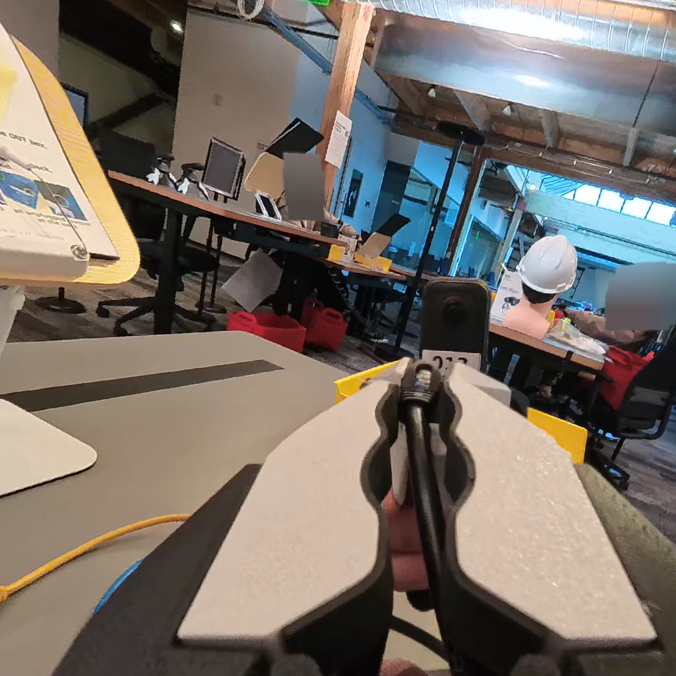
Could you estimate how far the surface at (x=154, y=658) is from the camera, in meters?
0.059 meters from the camera.
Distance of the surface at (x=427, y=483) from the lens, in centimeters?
Approximately 10.5 centimeters.
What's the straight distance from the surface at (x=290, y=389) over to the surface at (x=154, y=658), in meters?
I get 0.688 meters.
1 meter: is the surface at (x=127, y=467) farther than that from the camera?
no
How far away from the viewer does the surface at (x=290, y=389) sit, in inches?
29.3 inches, roughly.
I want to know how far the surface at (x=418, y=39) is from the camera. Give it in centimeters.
I'd say 465.9 centimeters.
